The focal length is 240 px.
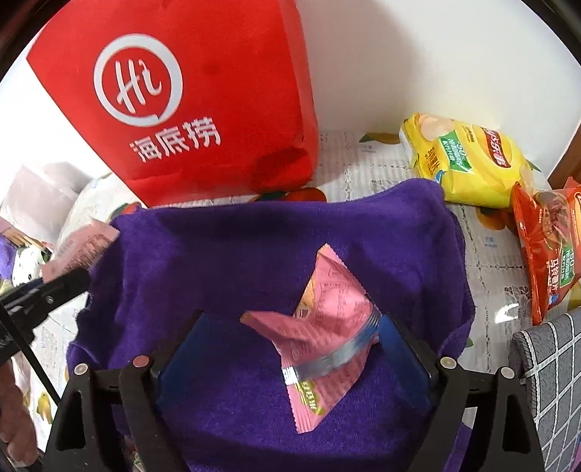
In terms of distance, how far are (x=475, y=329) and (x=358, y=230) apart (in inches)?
5.09

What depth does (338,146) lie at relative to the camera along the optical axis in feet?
0.87

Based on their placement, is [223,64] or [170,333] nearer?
[223,64]

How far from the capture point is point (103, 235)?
0.13 metres

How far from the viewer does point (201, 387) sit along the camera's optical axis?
0.479ft

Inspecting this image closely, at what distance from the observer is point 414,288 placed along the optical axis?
0.16m

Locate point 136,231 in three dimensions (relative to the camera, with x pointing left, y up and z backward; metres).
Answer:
(0.165, 0.007, -0.214)

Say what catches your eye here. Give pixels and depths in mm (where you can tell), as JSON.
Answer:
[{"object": "grey checked cushion", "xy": [557, 379]}, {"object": "towel", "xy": [221, 256], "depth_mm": 199}, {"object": "yellow chip bag", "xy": [465, 157], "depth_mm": 164}, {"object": "red chip bag", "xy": [553, 241]}, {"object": "darker pink snack packet", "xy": [328, 333]}]

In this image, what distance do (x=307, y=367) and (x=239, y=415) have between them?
0.08 m

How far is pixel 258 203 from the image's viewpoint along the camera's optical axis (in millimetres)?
186

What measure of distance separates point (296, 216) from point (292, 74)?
104 millimetres

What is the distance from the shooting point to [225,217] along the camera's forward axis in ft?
0.63

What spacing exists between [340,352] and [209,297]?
0.388ft

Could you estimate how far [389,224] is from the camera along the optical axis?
0.17 metres

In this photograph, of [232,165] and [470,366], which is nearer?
[470,366]

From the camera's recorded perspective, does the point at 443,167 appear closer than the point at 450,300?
No

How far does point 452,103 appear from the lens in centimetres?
20.6

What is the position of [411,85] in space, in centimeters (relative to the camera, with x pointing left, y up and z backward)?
(-13.7, 17.6, -20.6)
